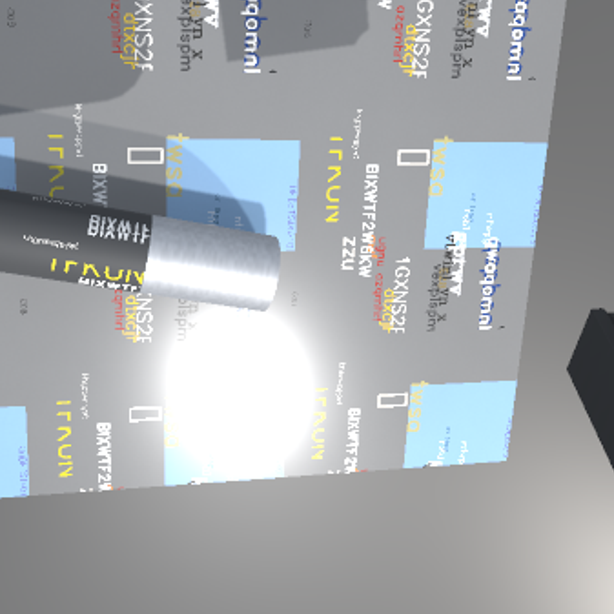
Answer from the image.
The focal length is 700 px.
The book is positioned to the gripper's left.
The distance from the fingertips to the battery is 6.1 centimeters.
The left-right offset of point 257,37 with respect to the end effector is 0.3 centimeters to the right.
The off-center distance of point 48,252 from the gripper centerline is 4.2 centimeters to the left.
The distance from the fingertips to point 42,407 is 9.8 centimeters.
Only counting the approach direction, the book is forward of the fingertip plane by 7.9 centimeters.
